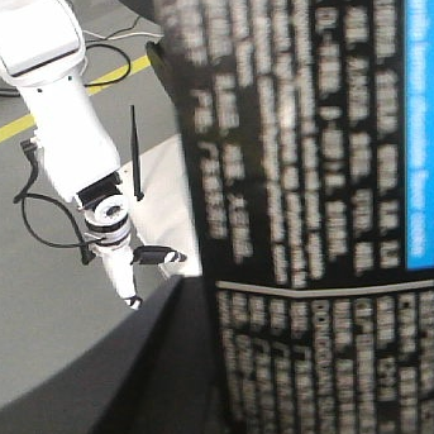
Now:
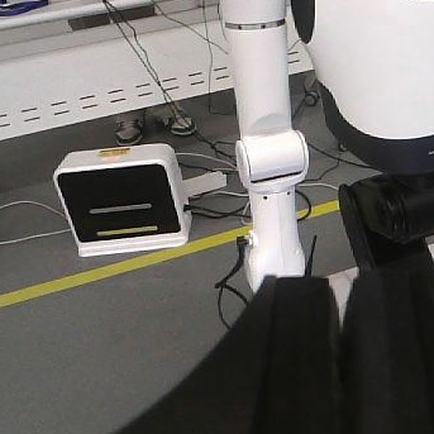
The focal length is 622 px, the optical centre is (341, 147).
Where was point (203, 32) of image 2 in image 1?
out of view
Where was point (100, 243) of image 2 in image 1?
out of view
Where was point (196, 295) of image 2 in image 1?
[20, 188]
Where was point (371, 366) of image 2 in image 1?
on the gripper
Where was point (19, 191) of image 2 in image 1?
out of view
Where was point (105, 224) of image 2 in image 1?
out of view
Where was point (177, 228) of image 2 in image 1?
out of view
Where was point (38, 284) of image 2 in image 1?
out of view
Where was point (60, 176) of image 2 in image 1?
out of view
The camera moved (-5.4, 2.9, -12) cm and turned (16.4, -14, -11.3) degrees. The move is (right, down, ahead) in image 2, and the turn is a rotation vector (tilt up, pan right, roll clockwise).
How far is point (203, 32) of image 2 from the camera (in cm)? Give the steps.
Match in image 1: out of view, so can't triangulate
Depth by eye ≈ 227.0 cm
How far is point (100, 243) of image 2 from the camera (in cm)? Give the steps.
Match in image 1: out of view, so can't triangulate
Depth by eye ≈ 208.7 cm
